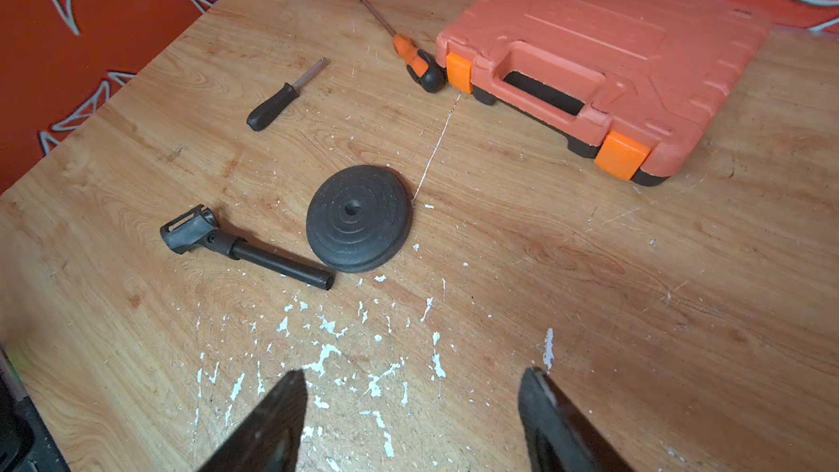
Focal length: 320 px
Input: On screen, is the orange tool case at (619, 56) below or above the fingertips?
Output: Above
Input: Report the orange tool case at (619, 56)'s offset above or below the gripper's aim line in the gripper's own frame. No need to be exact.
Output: 0.07 m up
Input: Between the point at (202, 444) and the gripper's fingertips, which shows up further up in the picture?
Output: The gripper's fingertips
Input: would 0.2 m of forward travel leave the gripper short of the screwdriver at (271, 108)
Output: Yes
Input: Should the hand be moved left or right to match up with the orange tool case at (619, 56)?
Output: Right
